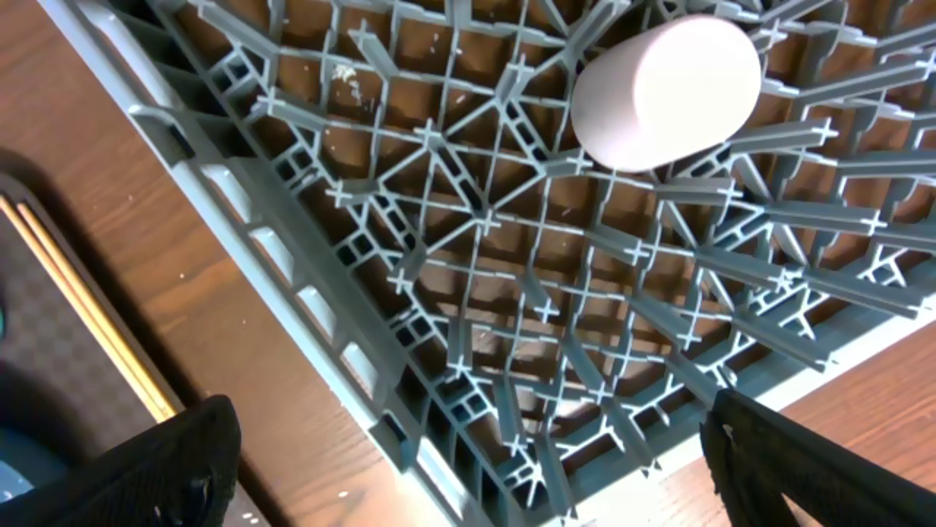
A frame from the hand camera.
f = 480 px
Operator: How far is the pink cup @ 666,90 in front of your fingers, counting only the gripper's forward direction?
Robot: 15.0 centimeters.
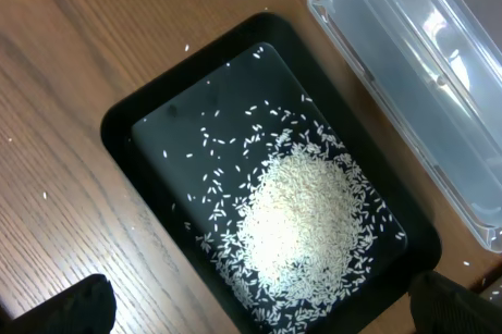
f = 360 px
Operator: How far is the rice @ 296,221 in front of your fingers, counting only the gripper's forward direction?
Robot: 20.5 centimeters.
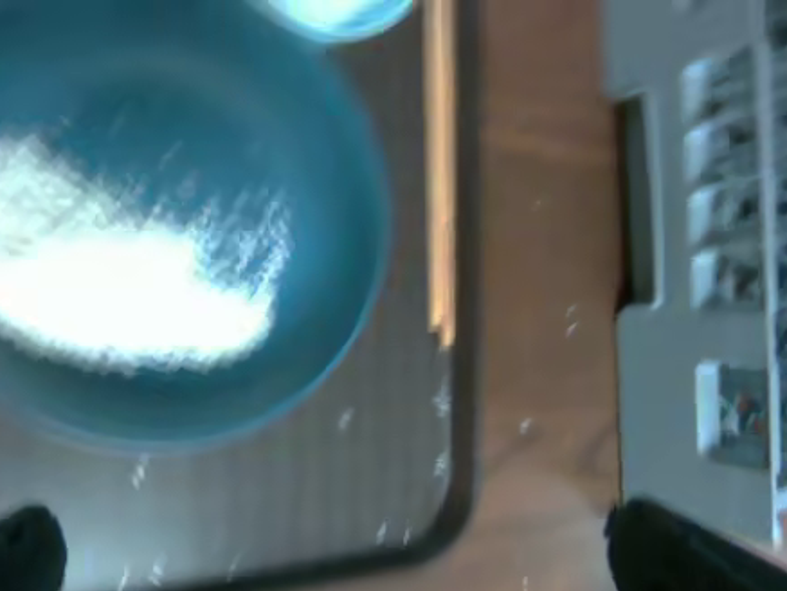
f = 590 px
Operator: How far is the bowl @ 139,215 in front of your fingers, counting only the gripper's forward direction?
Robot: 20.0 centimeters.
